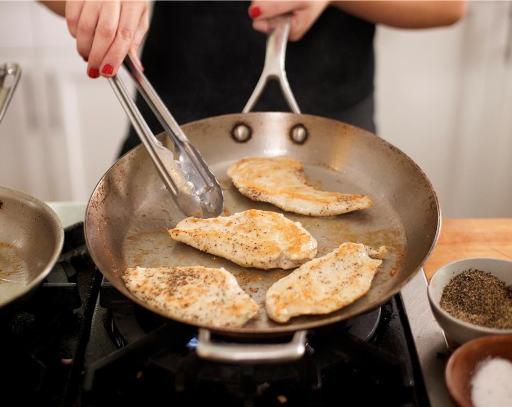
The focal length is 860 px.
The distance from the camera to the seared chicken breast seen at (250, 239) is 77.0cm.
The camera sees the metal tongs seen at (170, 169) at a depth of 80.4cm.
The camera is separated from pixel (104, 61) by 78.7cm.
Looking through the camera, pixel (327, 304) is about 69.1cm away.
